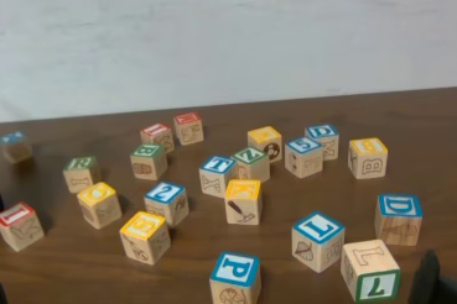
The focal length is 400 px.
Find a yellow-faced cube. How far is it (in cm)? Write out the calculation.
Pixel: (145, 231)
Edges: (127, 256), (164, 219)
Span in pixels = sqrt((164 - 127)^2 + (256 - 219)^2) = 52 px
True span ≈ 4.7 cm
Distance = focal length * true span / span in pixels = 400 * 4.7 / 52 = 36.2 cm
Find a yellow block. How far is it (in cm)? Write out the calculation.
Pixel: (242, 188)
Edges: (227, 189), (259, 189)
Span in pixels = 259 - 227 = 32 px
True span ≈ 2.9 cm
Distance = focal length * true span / span in pixels = 400 * 2.9 / 32 = 36.2 cm
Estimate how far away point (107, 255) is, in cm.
36.2
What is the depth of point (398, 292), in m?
0.291
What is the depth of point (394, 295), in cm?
28.7
